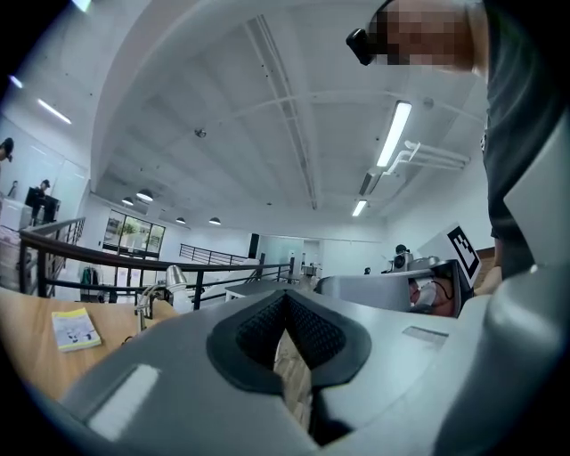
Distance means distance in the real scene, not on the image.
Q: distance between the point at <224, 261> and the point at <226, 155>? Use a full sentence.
The 3D distance between the point at <224, 261> and the point at <226, 155> comes to 446.0cm.
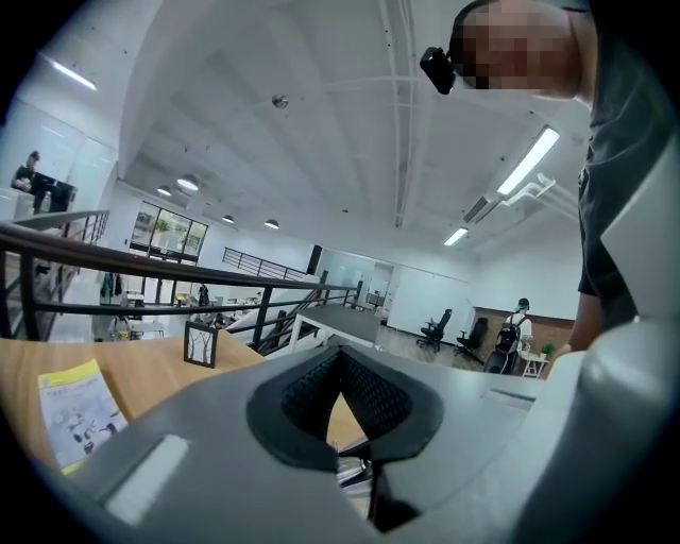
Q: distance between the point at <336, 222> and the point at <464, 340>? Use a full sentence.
The 3D distance between the point at <336, 222> and the point at <464, 340> comes to 549.6cm.
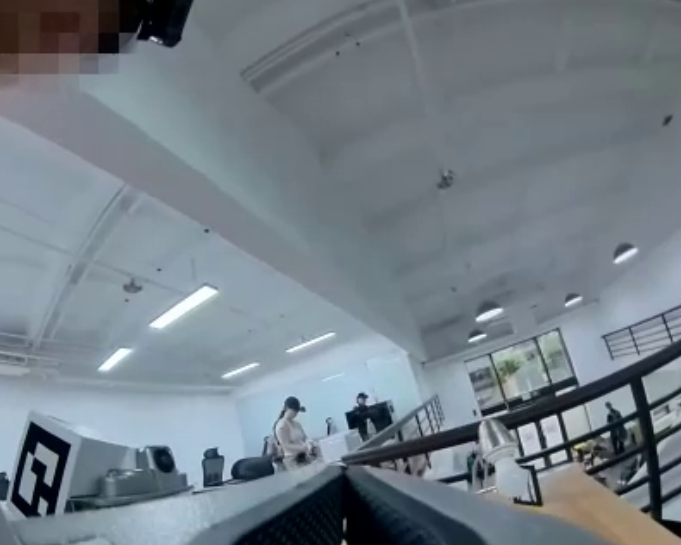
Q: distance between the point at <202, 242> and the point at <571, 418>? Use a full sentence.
The 3D distance between the point at <202, 242> and the point at <571, 418> comes to 965.5cm.
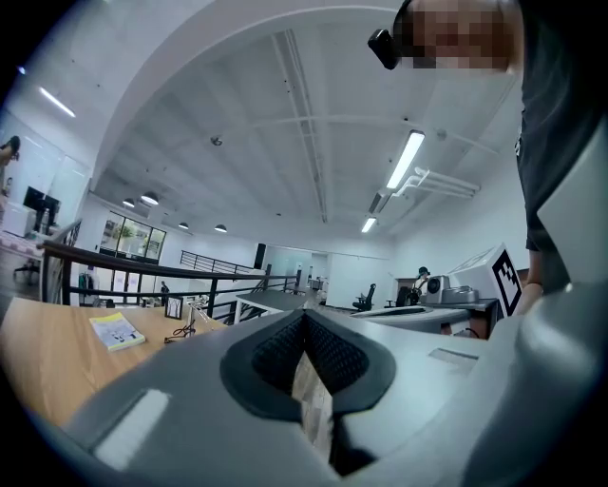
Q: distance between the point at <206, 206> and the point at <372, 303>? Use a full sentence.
The 3D distance between the point at <206, 206> and the point at <372, 303> comes to 826.9cm.
